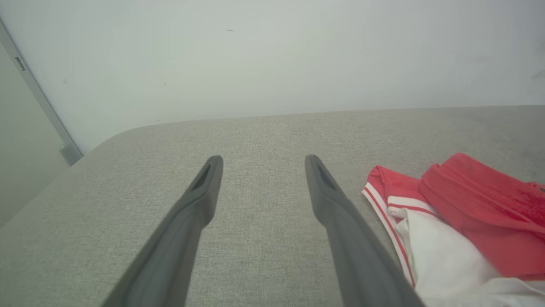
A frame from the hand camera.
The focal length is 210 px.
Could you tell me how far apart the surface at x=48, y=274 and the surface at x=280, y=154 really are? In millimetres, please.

Close to 291 mm.

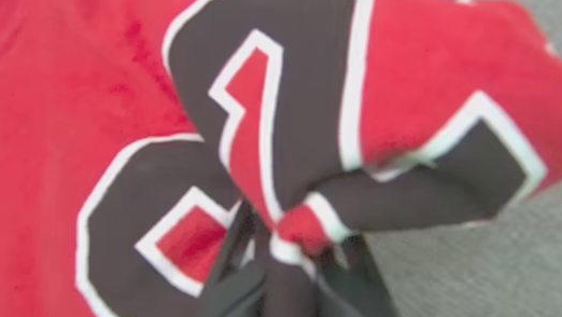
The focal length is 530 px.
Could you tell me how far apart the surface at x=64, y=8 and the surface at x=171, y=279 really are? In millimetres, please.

Close to 109 mm.

